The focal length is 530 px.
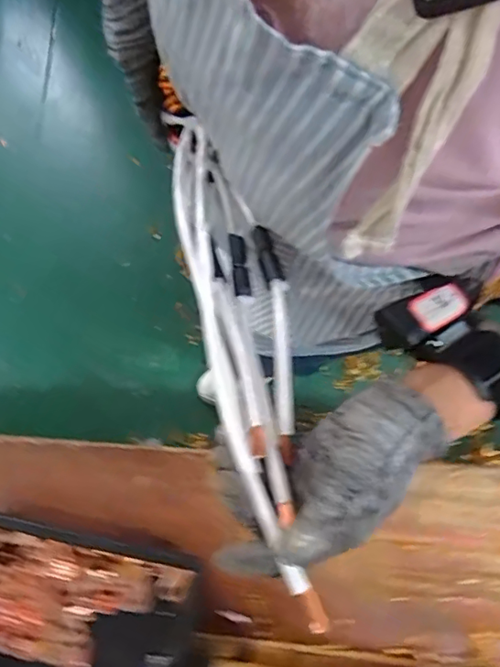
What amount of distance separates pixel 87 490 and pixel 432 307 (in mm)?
391

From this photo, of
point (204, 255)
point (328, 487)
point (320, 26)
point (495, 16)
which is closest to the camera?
point (495, 16)

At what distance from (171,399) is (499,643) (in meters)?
0.88

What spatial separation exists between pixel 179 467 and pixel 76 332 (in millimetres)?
965

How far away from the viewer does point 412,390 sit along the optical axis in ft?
1.05

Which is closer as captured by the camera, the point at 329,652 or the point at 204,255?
the point at 204,255

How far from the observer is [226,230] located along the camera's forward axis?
1.423 feet

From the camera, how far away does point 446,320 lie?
0.34 m

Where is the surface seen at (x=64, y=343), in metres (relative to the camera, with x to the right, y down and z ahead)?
(-0.493, 0.026, 1.403)

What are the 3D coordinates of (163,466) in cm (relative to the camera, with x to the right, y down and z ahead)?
(-9.0, 13.9, 55.1)

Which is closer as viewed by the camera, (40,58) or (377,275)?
(377,275)

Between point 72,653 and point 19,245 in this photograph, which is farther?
point 19,245

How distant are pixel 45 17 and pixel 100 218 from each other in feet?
1.75

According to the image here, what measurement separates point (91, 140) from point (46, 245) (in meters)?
0.32

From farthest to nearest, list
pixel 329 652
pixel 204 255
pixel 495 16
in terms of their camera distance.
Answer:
pixel 329 652
pixel 204 255
pixel 495 16

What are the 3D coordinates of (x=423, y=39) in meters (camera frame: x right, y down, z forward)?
(0.058, -0.099, 0.177)

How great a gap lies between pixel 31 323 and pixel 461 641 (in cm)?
121.4

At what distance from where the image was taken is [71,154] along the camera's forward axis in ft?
4.76

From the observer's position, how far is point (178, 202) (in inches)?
16.62

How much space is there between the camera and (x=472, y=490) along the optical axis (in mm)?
554

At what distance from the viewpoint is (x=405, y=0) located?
170mm

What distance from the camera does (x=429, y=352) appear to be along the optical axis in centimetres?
34.5

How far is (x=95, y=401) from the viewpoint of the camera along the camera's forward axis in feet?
4.24
